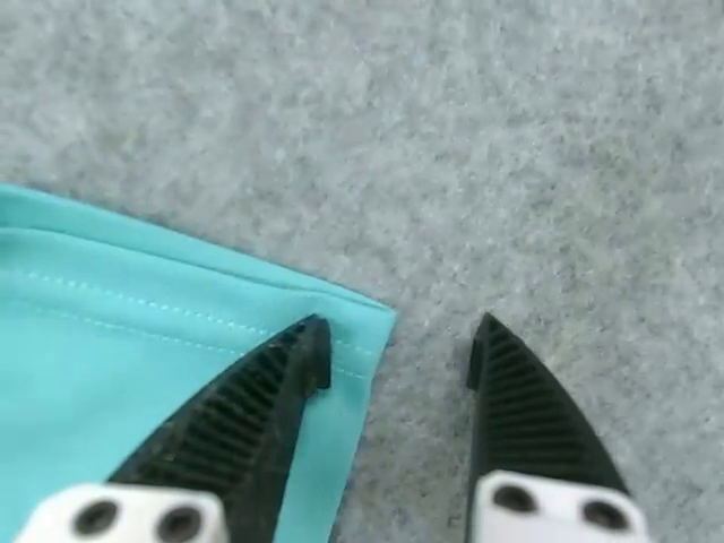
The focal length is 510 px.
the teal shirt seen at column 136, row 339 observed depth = 11 cm
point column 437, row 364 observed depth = 13 cm
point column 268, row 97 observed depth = 11 cm
